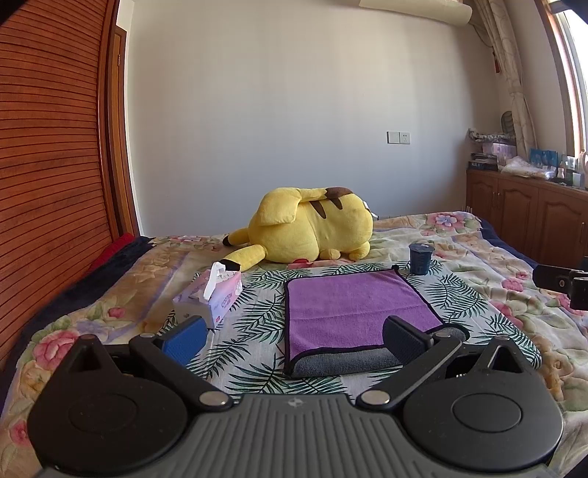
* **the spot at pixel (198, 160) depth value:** 1.65 m.
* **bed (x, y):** (515, 294)
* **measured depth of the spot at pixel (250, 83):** 1.50 m.
